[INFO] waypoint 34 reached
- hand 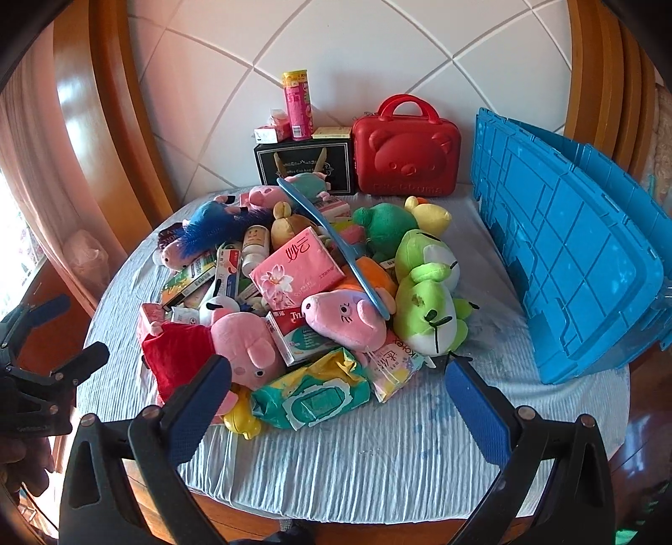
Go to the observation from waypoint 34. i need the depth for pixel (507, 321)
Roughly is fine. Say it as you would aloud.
Forty-one centimetres
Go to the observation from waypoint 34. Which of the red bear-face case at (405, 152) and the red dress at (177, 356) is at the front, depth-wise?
The red dress
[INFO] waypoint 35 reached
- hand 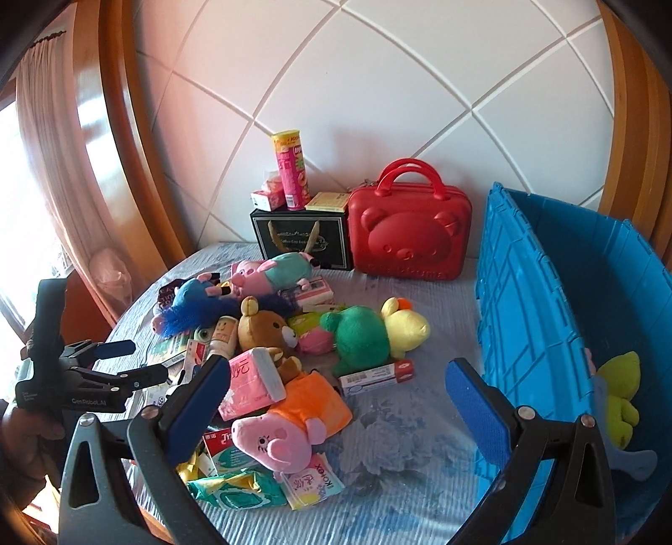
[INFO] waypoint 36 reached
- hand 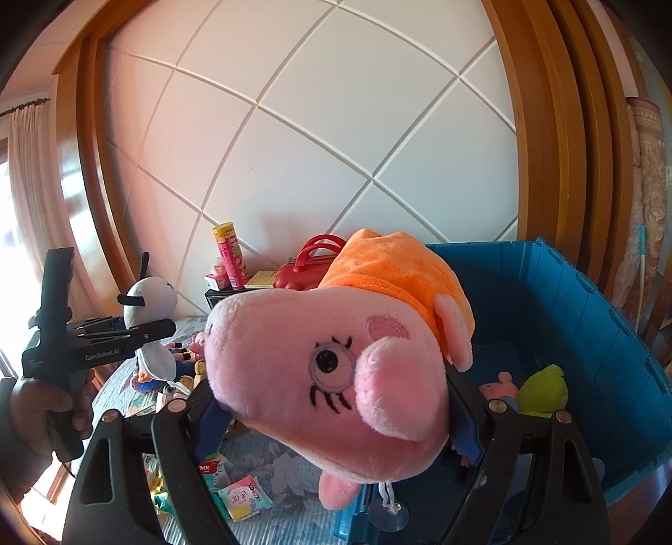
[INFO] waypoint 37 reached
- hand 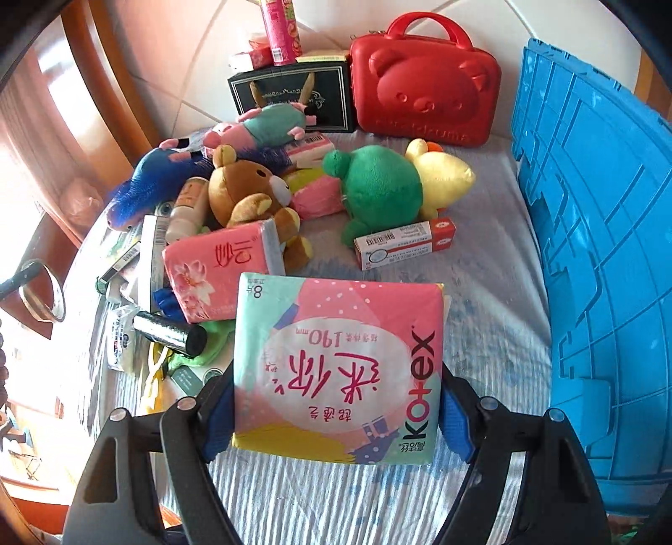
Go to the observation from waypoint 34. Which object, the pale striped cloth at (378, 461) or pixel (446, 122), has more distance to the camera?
Pixel (446, 122)
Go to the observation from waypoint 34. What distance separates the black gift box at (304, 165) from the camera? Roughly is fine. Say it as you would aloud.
Sixty-eight centimetres
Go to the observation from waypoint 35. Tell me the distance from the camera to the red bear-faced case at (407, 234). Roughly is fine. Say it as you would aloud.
Fifty-five centimetres
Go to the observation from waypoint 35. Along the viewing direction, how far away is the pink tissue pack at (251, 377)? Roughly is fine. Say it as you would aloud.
Thirty-five centimetres
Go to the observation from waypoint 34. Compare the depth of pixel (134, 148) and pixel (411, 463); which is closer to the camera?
Pixel (411, 463)
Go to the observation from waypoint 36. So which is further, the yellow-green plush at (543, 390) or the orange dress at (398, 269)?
The yellow-green plush
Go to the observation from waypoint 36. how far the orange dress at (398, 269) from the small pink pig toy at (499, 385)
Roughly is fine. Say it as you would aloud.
Forty-eight centimetres
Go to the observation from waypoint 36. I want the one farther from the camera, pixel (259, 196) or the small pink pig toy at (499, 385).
Pixel (259, 196)
